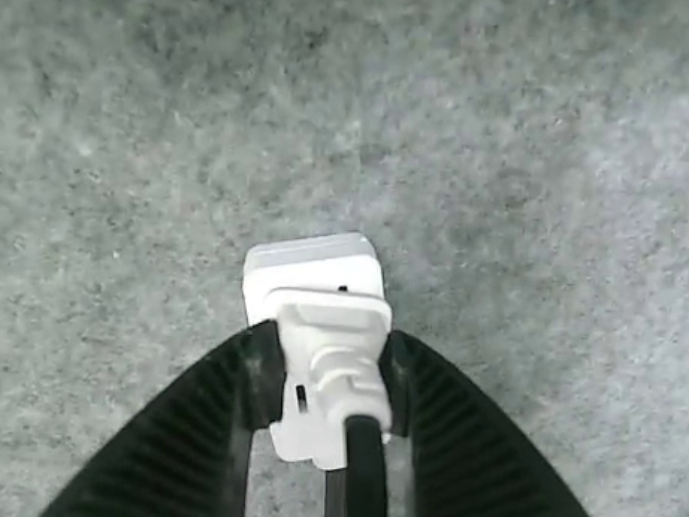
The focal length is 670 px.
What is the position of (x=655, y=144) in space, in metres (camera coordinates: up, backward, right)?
(0.024, -0.138, 0.065)

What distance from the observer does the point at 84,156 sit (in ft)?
0.46

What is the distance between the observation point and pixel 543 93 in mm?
134

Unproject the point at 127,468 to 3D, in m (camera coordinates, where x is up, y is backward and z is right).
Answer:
(-0.027, -0.091, -0.028)

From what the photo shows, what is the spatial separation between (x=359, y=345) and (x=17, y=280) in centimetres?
8.3

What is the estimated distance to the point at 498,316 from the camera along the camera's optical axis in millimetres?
158

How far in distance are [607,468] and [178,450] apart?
13.0cm

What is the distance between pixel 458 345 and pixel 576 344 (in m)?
0.03

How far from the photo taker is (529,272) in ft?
0.50

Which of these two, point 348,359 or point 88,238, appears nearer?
point 348,359

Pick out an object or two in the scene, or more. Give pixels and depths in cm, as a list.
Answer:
- white two-prong plug [329, 399]: 11.3 cm
- white block [311, 268]: 13.6 cm

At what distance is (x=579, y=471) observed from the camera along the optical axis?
0.594ft

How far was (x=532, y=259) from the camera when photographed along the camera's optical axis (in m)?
0.15

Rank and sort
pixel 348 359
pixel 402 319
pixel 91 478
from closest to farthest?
1. pixel 91 478
2. pixel 348 359
3. pixel 402 319

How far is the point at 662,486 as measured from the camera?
0.18 meters

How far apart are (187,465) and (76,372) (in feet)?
0.28

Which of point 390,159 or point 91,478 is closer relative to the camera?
point 91,478

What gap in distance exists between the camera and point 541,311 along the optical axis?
15.7 centimetres
